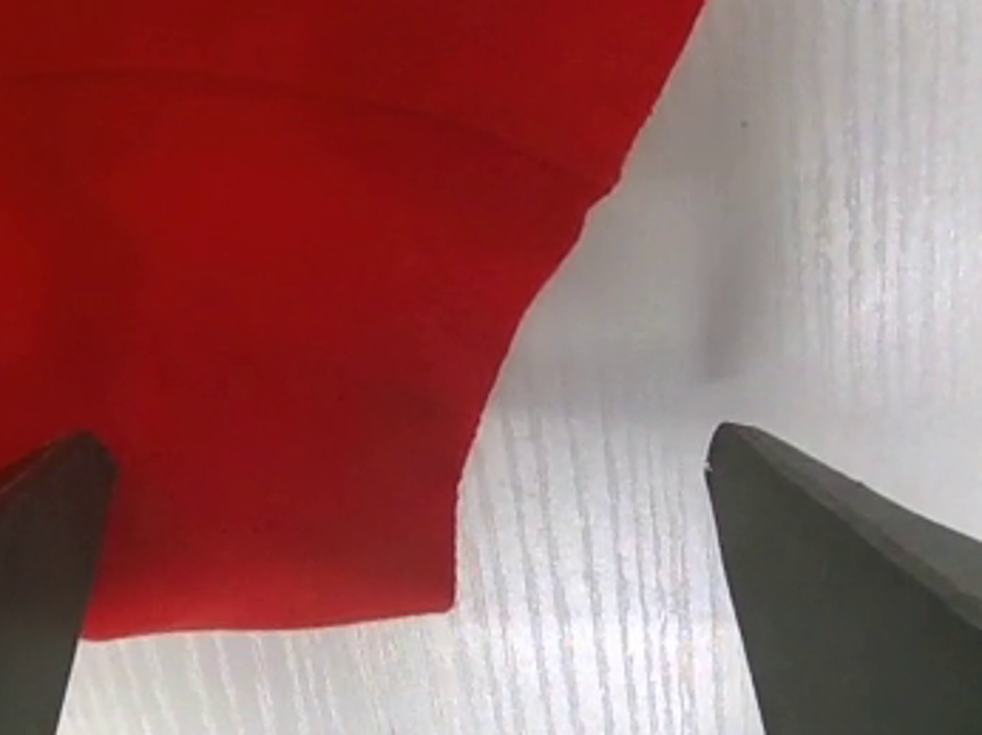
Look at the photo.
Left or right of the claw is the red cloth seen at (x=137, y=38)? -> left
